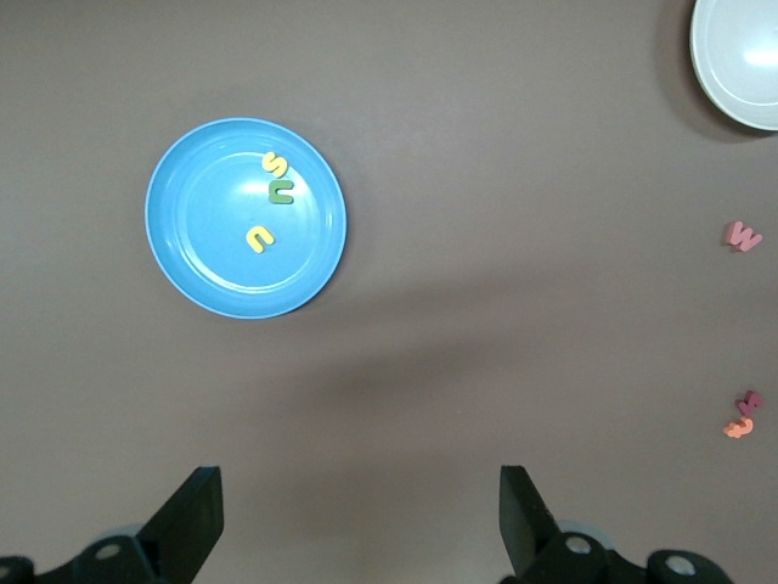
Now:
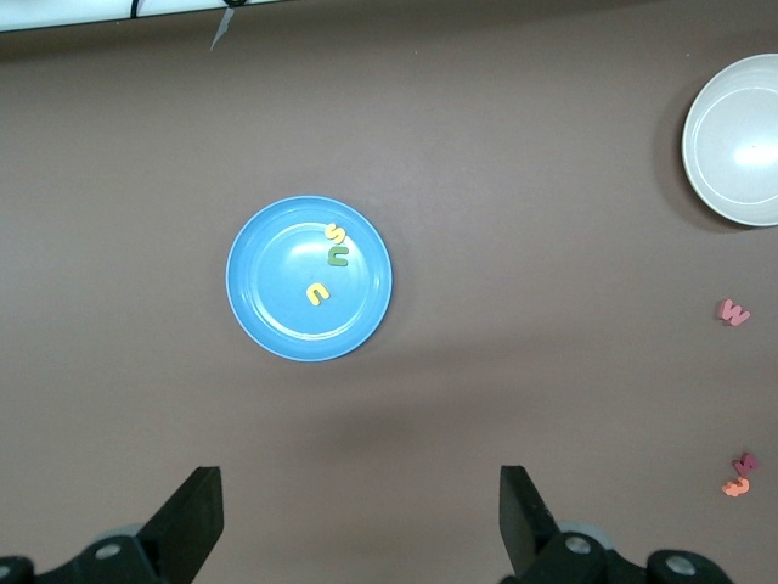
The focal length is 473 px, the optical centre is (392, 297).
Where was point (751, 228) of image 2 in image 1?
[770, 134]
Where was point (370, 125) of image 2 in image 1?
[308, 25]
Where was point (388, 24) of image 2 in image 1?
out of view
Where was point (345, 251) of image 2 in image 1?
[289, 185]
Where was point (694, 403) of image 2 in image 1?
[697, 341]
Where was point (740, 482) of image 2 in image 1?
[744, 422]
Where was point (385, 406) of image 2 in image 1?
[350, 365]
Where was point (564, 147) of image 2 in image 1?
[548, 44]
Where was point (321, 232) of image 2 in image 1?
[258, 164]
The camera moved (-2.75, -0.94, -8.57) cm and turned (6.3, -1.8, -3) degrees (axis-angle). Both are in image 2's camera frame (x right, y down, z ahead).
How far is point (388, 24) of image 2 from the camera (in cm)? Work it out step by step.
In image 1: out of view, so can't triangulate
Estimated depth ≈ 56.5 cm
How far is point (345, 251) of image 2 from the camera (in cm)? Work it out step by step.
In image 1: (289, 185)
Lens distortion: small
Corrected for the turn = (289, 185) rotated by (-6.3, 1.8, 3) degrees = (311, 235)
Shift in x = 311 − 345 = -34 px
Pixels from centre = 311 − 392 = -81 px
Depth = (focal length × move right − pixels from centre × move ahead) / shift = (473 × (-2.75) − (-81) × (-8.57)) / (-34) = (-1300.75 − 694.17) / (-34) = -1994.92 / (-34) = 58.7 cm
